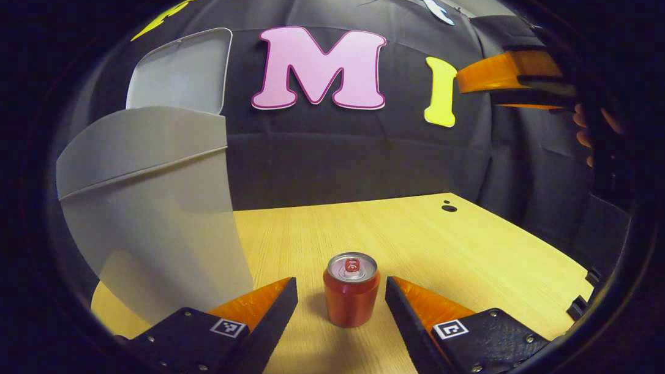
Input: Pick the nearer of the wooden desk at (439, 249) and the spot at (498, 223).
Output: the wooden desk at (439, 249)
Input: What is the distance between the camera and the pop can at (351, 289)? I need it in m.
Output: 0.171 m
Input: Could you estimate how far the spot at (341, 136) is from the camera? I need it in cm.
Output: 52.4 cm
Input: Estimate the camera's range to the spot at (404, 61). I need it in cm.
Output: 45.7 cm
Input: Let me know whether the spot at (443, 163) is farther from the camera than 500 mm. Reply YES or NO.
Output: YES
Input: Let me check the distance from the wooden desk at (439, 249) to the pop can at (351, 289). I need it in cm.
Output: 29.0 cm
